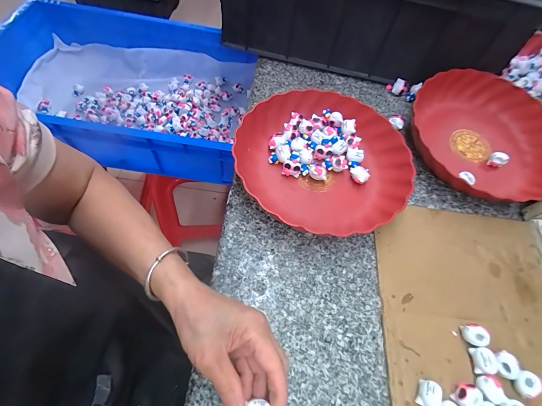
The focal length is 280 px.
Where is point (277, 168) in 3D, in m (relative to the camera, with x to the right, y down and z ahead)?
(0.010, -0.052, 0.420)

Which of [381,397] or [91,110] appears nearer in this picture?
[381,397]

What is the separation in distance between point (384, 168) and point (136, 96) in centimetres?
70.8

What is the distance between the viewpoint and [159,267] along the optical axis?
0.896ft

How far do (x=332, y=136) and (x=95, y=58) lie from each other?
809 mm

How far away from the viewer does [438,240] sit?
37.7 centimetres

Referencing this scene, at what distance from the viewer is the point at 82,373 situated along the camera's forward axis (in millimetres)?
241

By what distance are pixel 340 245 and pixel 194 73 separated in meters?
0.730

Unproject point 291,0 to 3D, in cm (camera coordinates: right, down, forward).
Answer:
(3.4, -34.2, 48.1)

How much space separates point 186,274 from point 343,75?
1.549ft

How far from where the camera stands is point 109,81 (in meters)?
0.822

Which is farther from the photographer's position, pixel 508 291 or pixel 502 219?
pixel 502 219

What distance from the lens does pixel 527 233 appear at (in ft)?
1.307

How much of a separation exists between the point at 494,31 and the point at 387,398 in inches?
20.83

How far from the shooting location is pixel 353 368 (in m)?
0.298

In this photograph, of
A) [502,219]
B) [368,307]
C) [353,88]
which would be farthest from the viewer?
[353,88]

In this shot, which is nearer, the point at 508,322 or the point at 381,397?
the point at 381,397

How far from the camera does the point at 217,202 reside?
123.3 cm

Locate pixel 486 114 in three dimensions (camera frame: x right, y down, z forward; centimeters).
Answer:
(38.3, -15.6, 49.7)

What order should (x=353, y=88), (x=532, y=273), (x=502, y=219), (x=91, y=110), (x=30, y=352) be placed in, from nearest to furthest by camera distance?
(x=30, y=352) < (x=532, y=273) < (x=502, y=219) < (x=353, y=88) < (x=91, y=110)

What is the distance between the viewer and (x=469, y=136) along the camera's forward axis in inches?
18.57

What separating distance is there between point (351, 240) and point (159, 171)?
49.1 centimetres

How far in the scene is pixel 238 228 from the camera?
367 millimetres
